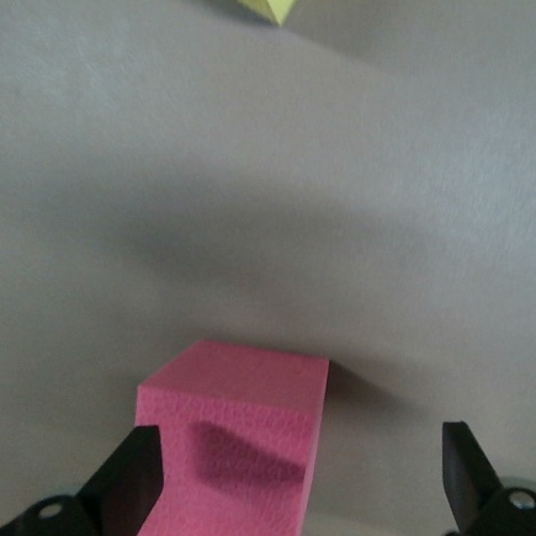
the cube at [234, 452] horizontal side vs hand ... left
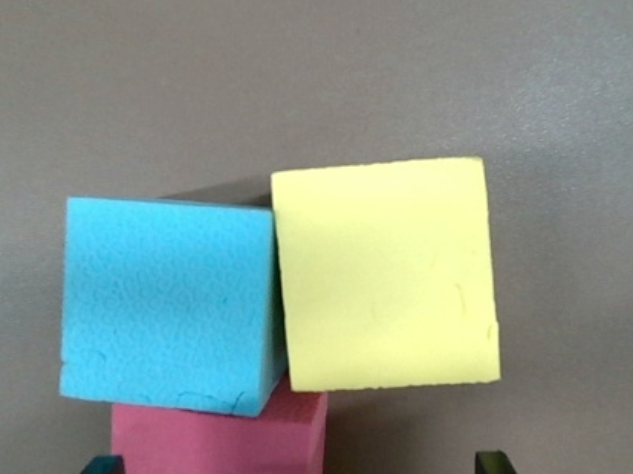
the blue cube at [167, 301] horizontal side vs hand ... left
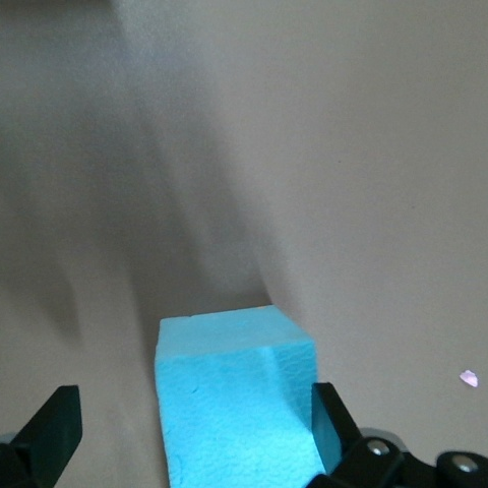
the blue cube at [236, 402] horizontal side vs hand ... right
